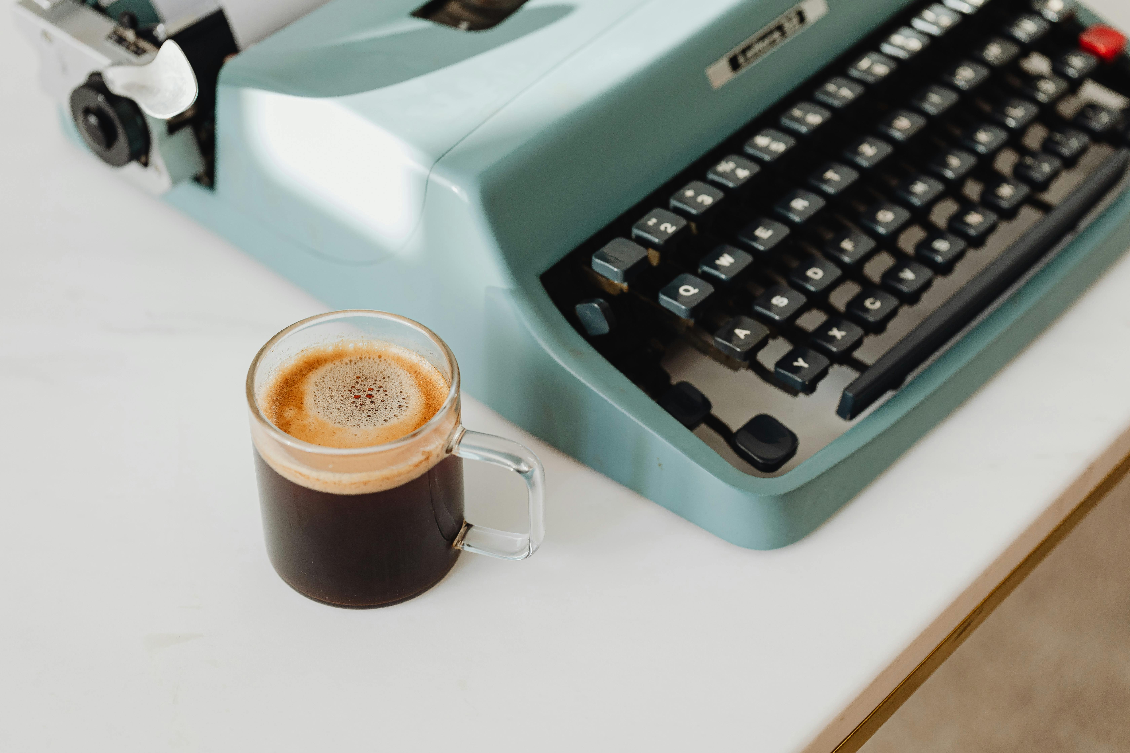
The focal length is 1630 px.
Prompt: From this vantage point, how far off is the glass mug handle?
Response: Approx. 53.4 centimetres.

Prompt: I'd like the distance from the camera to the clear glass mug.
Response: Approx. 51.6 centimetres.

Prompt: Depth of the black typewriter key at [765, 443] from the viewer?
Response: Approx. 59.3 centimetres.

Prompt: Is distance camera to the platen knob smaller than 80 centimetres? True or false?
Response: True.

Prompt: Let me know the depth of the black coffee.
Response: Approx. 52.9 centimetres.

